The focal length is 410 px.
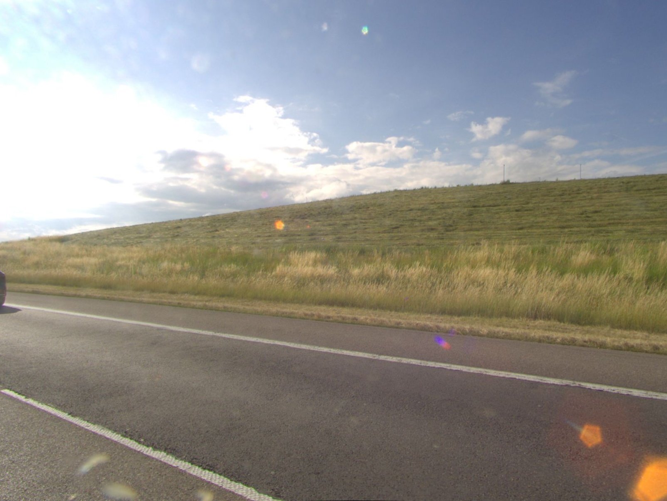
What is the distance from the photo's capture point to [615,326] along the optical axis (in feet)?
31.2

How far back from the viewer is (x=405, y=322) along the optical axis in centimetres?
1000

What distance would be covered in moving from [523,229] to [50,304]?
99.7 ft

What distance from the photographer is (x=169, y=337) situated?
27.3ft

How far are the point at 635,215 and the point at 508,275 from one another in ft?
68.2

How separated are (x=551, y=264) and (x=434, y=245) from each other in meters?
11.6

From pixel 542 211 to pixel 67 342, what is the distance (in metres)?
40.2

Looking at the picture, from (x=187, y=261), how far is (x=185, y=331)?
24.7 m

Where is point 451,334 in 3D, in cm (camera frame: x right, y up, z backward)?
(257, -175, -875)

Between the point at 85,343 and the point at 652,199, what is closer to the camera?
the point at 85,343

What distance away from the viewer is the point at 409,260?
2163 cm

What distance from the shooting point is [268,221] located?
215ft

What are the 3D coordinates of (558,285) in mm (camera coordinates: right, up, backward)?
(8255, -1226, -14573)

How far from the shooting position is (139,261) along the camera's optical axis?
35.4 metres

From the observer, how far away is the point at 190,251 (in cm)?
3941

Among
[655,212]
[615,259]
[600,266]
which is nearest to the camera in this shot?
[600,266]

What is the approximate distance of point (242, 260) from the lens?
30.3 meters

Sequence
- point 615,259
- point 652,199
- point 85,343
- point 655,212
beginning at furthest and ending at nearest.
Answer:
point 652,199 → point 655,212 → point 615,259 → point 85,343

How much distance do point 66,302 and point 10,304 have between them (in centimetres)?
160

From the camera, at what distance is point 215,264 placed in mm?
30146

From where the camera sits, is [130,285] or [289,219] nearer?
[130,285]

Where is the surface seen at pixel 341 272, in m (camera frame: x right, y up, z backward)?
(0.44, -1.11, -22.06)
